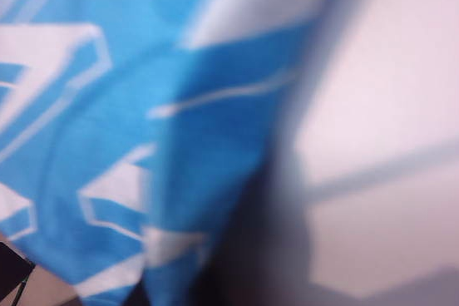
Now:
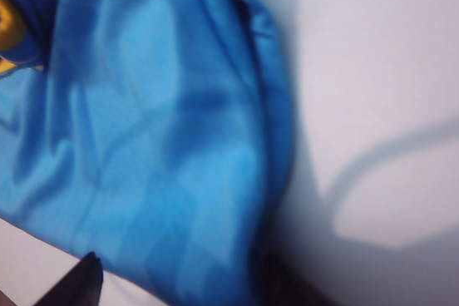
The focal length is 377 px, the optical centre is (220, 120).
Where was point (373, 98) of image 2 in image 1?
out of view
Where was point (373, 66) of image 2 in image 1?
out of view
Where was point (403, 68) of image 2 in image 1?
out of view
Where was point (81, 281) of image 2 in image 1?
on the gripper
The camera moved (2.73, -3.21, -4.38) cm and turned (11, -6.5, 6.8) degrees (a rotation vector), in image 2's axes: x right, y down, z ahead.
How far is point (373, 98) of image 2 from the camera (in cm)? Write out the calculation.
Same point in image 1: out of view, so can't triangulate
Estimated depth ≈ 8.5 cm
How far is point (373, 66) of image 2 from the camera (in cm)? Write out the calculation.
Same point in image 1: out of view, so can't triangulate
Estimated depth ≈ 8.4 cm
